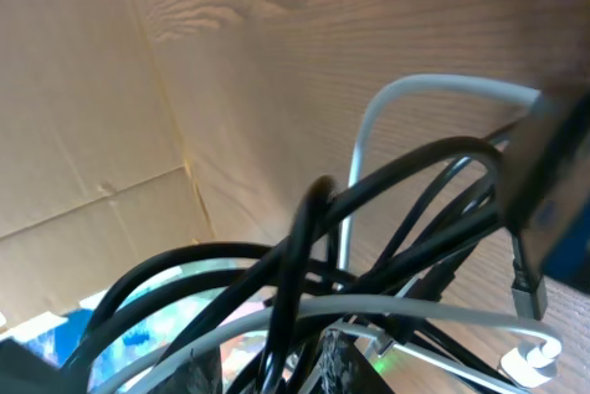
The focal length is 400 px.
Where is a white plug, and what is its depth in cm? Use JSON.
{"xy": [527, 366], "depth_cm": 17.2}
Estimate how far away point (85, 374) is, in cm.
9.6
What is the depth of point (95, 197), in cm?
79.7
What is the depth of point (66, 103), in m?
0.718
